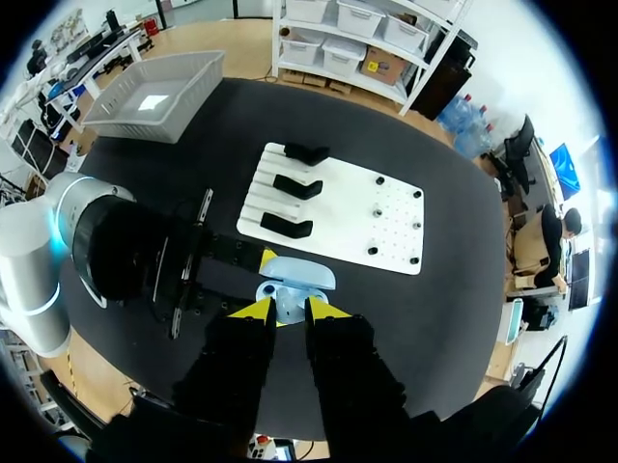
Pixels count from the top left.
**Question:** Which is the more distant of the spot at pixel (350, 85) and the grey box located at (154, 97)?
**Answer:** the spot at pixel (350, 85)

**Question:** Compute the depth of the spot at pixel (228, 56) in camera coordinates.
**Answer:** 148 cm

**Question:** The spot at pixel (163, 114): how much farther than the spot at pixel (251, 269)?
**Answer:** 20 cm

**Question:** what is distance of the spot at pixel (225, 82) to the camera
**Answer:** 37 cm

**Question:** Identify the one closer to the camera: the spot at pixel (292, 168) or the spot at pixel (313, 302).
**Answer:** the spot at pixel (313, 302)

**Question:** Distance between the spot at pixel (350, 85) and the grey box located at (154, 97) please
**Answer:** 157 cm

